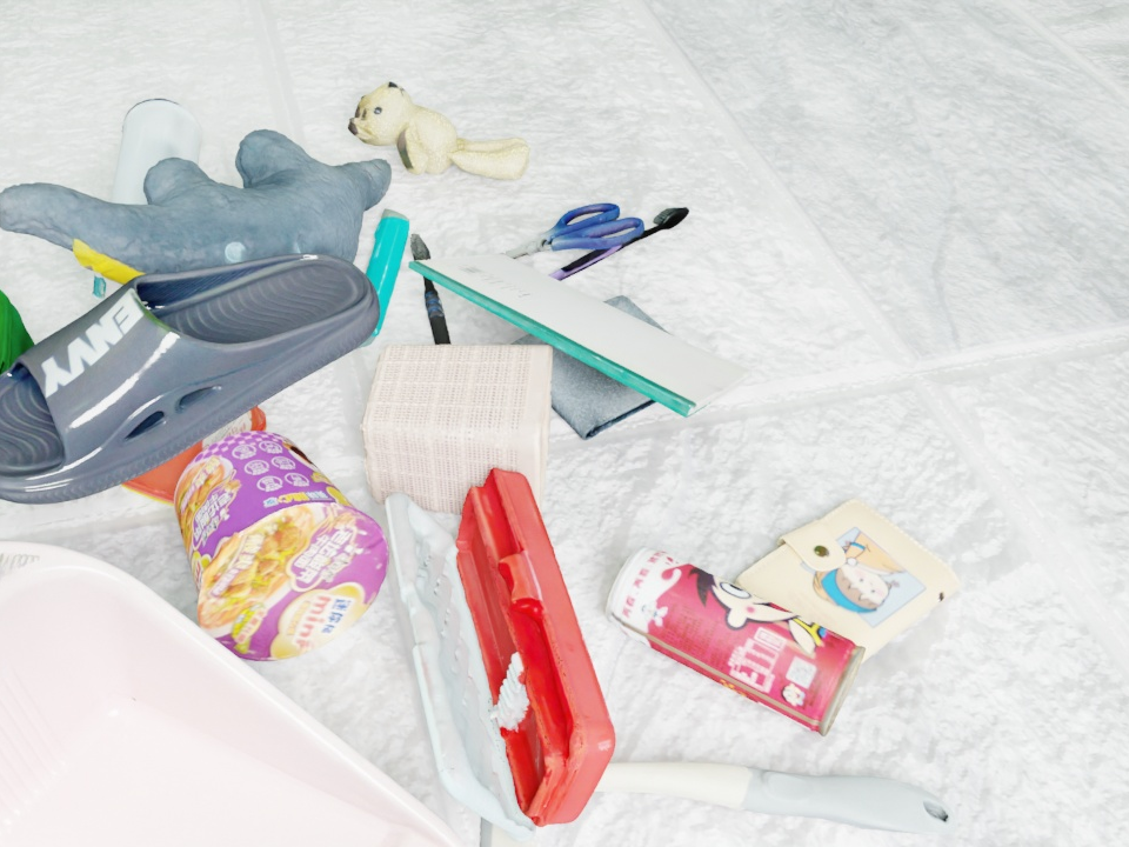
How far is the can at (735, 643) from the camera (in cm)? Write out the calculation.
Edges: (617, 577), (847, 692)
Actual span across the view ≈ 14.3 cm
Span in the image = √((847 - 617)² + (692 - 577)²) = 257 px
Focal length ≈ 1080 px
Distance = focal length × actual span / span in the image = 1080 × 14.3 / 257 = 60.1 cm
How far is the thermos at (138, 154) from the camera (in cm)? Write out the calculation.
Edges: (139, 101), (103, 296)
Actual span across the view ≈ 15.8 cm
Span in the image = √((139 - 103)² + (296 - 101)²) = 198 px
Distance = focal length × actual span / span in the image = 1080 × 15.8 / 198 = 86.2 cm
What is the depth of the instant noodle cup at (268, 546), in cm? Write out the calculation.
Edges: (274, 433), (274, 660)
Actual span across the view ≈ 13.1 cm
Span in the image = 660 - 433 = 227 px
Distance = focal length × actual span / span in the image = 1080 × 13.1 / 227 = 62.3 cm
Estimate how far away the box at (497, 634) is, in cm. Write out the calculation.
Edges: (469, 490), (556, 825)
Actual span across the view ≈ 18.2 cm
Span in the image = √((556 - 469)² + (825 - 490)²) = 346 px
Distance = focal length × actual span / span in the image = 1080 × 18.2 / 346 = 56.8 cm
